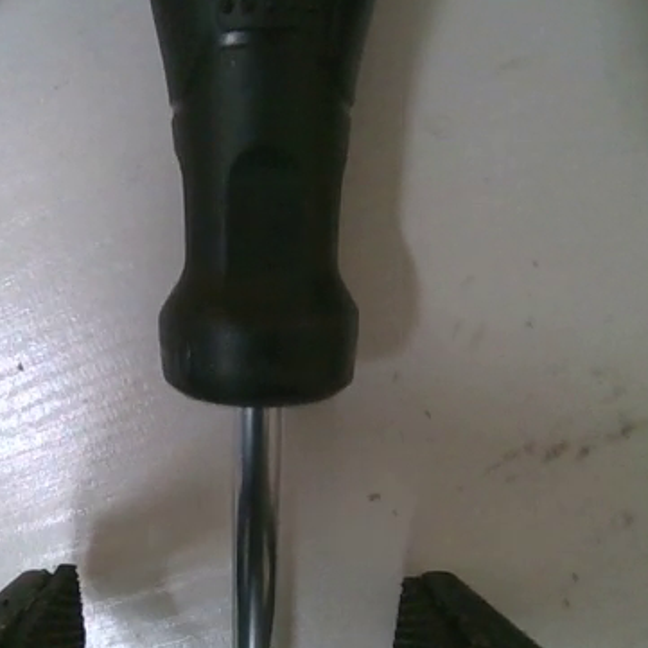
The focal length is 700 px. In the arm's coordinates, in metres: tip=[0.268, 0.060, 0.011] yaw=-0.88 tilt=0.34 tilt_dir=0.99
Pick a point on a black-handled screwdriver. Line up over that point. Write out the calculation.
Black-handled screwdriver: pixel (257, 196)
Spot straight below the gripper: (246, 611)
Error right in the picture ≈ 0.003 m
Error up in the picture ≈ 0.054 m
Picture right, in the arm's axes = (cos(yaw), sin(yaw)) = (cos(-0.88), sin(-0.88)) = (0.637, -0.771)
Picture up, in the arm's axes = (-sin(yaw), cos(yaw)) = (0.771, 0.637)
Move = error right × picture right + error up × picture up = 0.003 × (0.637, -0.771) + 0.054 × (0.771, 0.637) = (0.044, 0.032) m
Target = tip + move = (0.268, 0.060) + (0.044, 0.032) = (0.312, 0.092) m
Length of the move = √(0.044² + 0.032²) = 0.054 m
Lined up before the move (within 0.02 m)? 0.054 ≥ 0.02, so no
